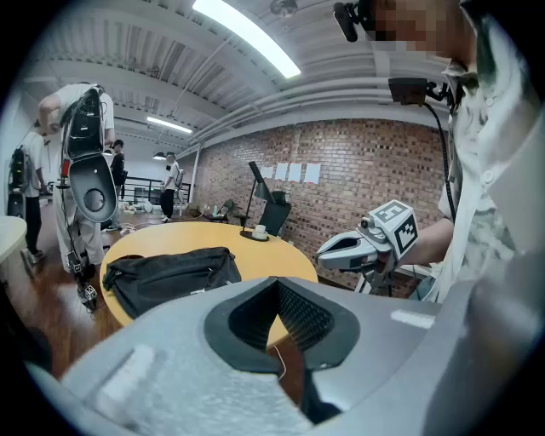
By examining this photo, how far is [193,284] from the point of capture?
0.29 m

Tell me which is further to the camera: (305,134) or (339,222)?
(305,134)

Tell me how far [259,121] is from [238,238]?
2.79 meters

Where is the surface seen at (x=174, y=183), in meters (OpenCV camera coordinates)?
(-2.345, -0.759, 2.558)

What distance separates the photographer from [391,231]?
6.43 inches

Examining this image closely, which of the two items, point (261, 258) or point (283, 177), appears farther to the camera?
point (283, 177)

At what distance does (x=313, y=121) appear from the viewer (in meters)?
1.76

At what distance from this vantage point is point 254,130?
8.354ft

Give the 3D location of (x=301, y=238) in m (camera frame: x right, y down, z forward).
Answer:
(0.425, 0.359, 1.926)

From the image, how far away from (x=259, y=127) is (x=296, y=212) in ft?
6.73

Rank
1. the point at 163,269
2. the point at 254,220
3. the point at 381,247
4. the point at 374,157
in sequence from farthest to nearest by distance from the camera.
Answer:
the point at 254,220 > the point at 374,157 > the point at 163,269 > the point at 381,247

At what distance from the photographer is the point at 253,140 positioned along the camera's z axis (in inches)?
100.39

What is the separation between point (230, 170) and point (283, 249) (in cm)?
280.3

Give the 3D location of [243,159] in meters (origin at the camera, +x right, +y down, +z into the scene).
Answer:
(-0.699, -1.263, 2.725)

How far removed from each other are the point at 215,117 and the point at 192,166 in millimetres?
2812

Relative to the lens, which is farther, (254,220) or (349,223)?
(254,220)

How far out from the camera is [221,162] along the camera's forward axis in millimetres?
3265

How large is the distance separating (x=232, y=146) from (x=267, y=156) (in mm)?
1355

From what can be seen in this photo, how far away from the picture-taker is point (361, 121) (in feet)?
4.40

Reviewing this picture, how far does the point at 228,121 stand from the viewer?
2545 millimetres

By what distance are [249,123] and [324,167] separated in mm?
2241

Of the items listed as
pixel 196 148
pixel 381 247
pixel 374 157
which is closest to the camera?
pixel 381 247

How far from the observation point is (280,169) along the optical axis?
2.14 meters
